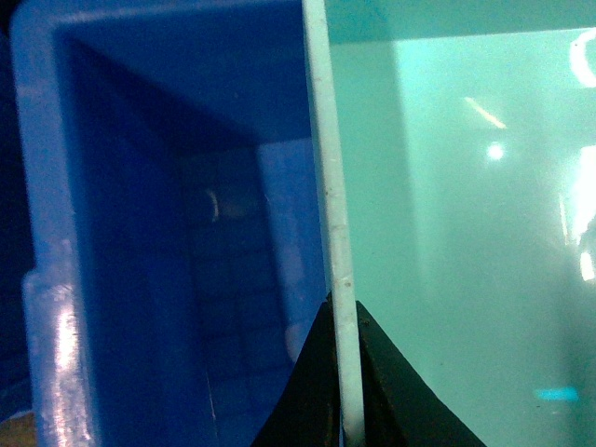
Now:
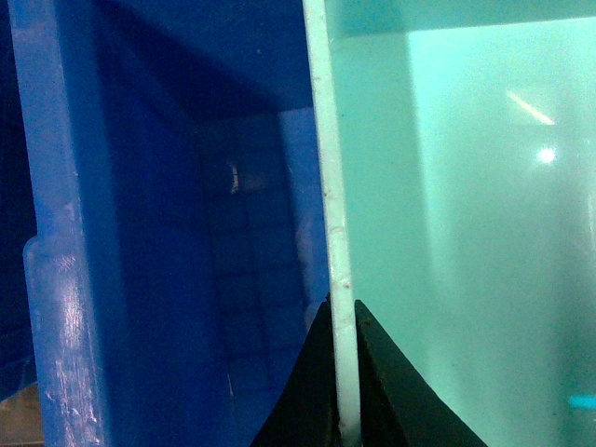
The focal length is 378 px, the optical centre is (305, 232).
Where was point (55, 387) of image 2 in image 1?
[51, 408]
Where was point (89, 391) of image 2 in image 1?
[83, 410]
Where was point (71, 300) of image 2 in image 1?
[67, 326]
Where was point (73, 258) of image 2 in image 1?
[69, 287]
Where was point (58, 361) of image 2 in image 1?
[54, 383]
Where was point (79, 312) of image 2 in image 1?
[75, 337]
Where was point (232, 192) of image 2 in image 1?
[213, 221]
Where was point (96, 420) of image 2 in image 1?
[89, 437]
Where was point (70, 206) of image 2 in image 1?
[67, 241]
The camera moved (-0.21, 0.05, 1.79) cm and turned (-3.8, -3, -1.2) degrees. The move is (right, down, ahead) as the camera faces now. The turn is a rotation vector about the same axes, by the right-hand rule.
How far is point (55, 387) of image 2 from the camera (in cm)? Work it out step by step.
Match in image 1: (51, 408)
Lens distortion: small
Without the rotation = (51, 408) rotated by (3.8, 3, 1.2) degrees = (82, 368)
Shift in x = 82 − 55 = 27 px
Pixels from centre = 82 − 305 = -223 px
Depth = (focal length × move right − pixels from centre × move ahead) / shift = (378 × (-0.21) − (-223) × 1.79) / 27 = (-79.38 − (-399.17)) / 27 = 319.79 / 27 = 11.8 cm
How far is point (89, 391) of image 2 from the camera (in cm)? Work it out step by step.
Match in image 1: (83, 410)
Lens distortion: small
Without the rotation = (83, 410) rotated by (3.8, 3, 1.2) degrees = (111, 372)
Shift in x = 111 − 89 = 22 px
Pixels from centre = 111 − 305 = -194 px
Depth = (focal length × move right − pixels from centre × move ahead) / shift = (378 × (-0.21) − (-194) × 1.79) / 22 = (-79.38 − (-347.26)) / 22 = 267.88 / 22 = 12.2 cm
